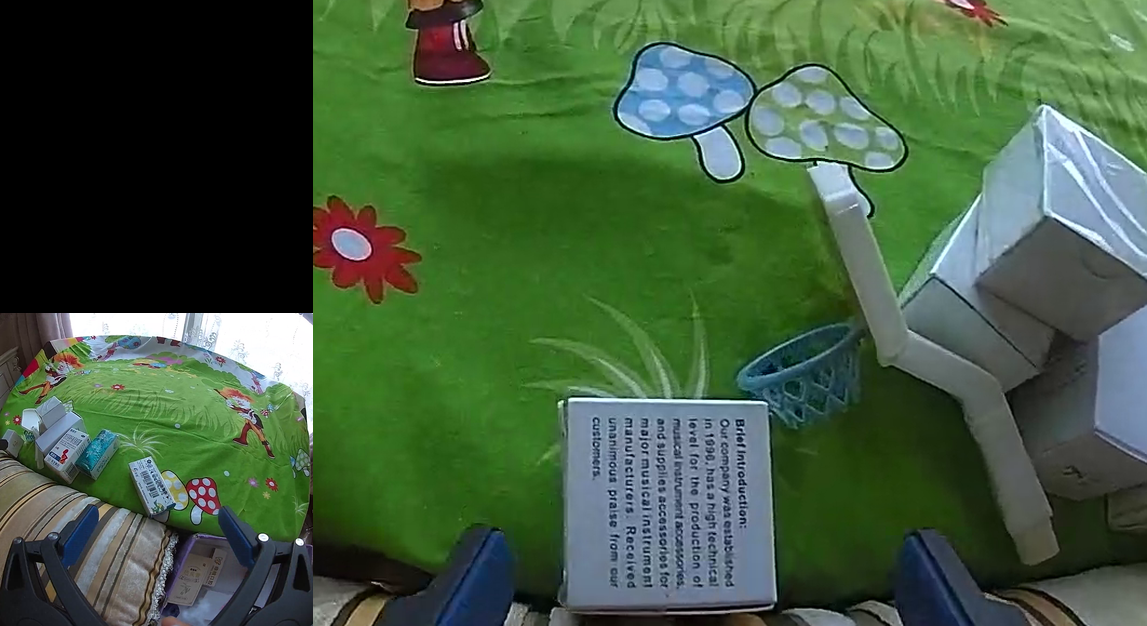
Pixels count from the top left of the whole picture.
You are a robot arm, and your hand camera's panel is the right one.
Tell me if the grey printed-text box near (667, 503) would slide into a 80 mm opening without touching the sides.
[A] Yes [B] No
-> A
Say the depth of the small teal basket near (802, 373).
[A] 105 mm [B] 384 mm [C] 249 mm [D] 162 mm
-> D
